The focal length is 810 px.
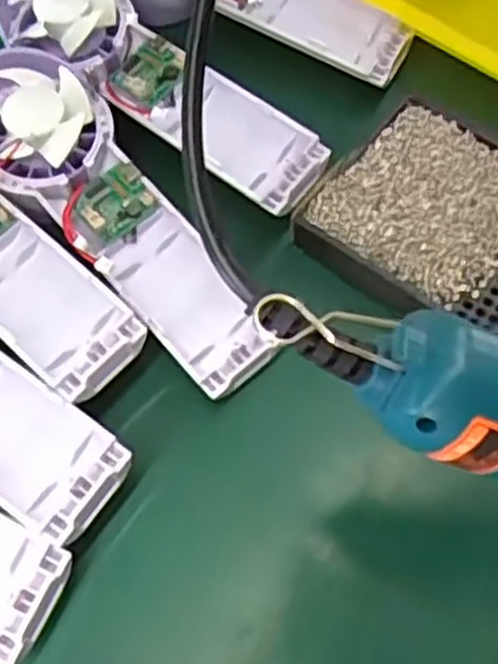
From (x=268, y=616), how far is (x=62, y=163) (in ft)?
0.655

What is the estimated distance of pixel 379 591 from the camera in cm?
30.7

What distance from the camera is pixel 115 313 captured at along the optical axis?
321 mm

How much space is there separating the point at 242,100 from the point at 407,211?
0.092 meters

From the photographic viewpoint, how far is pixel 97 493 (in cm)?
30.0

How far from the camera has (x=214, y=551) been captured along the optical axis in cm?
31.2

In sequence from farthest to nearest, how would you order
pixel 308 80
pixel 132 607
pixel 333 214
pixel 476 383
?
pixel 308 80
pixel 333 214
pixel 132 607
pixel 476 383

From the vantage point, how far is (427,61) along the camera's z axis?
39.2 centimetres

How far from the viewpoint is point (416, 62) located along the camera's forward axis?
392 millimetres

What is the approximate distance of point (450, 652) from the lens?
0.304 m

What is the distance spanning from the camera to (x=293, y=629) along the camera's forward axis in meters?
0.306

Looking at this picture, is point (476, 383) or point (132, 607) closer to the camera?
point (476, 383)

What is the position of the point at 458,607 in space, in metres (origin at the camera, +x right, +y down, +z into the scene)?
(0.077, 0.100, 0.305)

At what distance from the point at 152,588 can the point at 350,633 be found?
0.075 m

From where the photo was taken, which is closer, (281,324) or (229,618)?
(281,324)

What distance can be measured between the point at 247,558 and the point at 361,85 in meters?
0.222

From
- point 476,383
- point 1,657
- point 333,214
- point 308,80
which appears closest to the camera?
point 476,383

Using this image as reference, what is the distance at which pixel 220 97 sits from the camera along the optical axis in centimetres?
36.7

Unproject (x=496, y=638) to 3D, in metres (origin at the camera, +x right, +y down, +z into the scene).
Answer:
(0.089, 0.110, 0.303)

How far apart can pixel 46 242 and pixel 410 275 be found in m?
0.152

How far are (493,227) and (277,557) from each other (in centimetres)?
16.3

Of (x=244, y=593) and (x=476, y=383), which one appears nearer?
(x=476, y=383)

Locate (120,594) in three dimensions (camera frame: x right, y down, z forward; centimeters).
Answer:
(-4.8, 9.8, 31.6)
